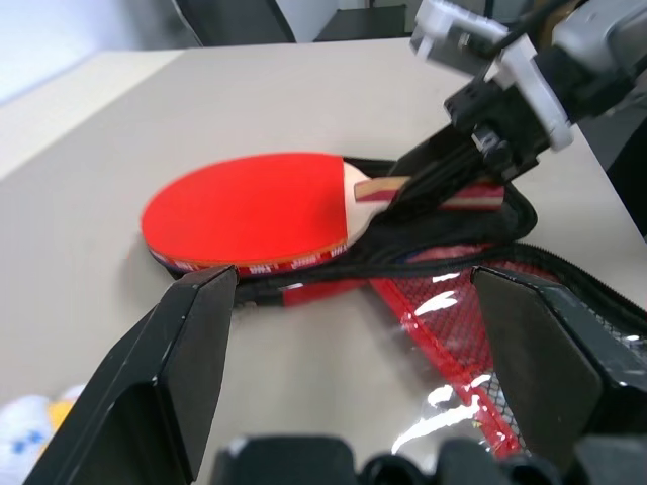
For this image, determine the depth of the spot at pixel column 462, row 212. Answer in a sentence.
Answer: From the viewpoint of this photo, the spot at pixel column 462, row 212 is 27.4 centimetres away.
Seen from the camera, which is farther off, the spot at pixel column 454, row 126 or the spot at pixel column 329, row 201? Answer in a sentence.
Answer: Between the spot at pixel column 454, row 126 and the spot at pixel column 329, row 201, the greater distance from the camera belongs to the spot at pixel column 329, row 201.
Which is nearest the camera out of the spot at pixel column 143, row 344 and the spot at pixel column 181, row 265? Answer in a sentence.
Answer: Of the spot at pixel column 181, row 265 and the spot at pixel column 143, row 344, the one nearer the lens is the spot at pixel column 143, row 344.
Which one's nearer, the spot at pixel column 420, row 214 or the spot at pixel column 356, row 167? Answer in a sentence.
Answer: Between the spot at pixel column 420, row 214 and the spot at pixel column 356, row 167, the one that comes first in depth is the spot at pixel column 420, row 214.
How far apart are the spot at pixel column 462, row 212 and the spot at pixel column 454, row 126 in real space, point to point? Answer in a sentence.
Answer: The real-world distance between the spot at pixel column 462, row 212 and the spot at pixel column 454, row 126 is approximately 6.3 centimetres.
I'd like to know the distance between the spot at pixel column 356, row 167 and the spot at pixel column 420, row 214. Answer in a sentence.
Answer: distance from the spot at pixel column 356, row 167 to the spot at pixel column 420, row 214 is roughly 10.0 centimetres
